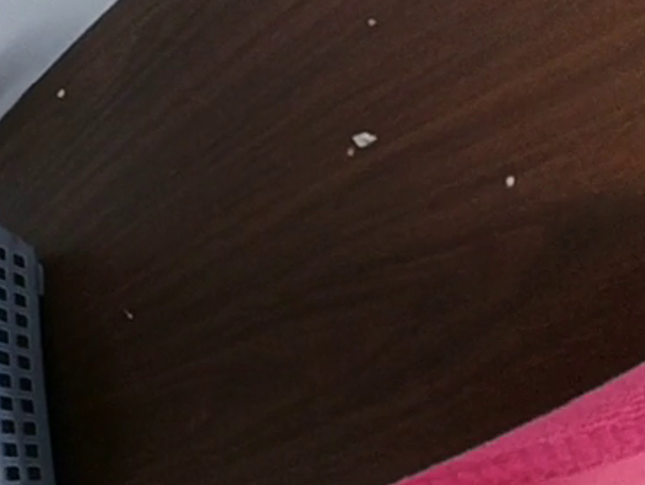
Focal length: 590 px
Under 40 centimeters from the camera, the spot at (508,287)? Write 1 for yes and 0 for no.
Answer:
1
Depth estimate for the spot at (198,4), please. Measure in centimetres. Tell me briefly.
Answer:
The z-distance from the camera to the spot at (198,4) is 27.1 centimeters.
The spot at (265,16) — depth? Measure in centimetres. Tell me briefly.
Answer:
The spot at (265,16) lies at roughly 24.4 centimeters from the camera.
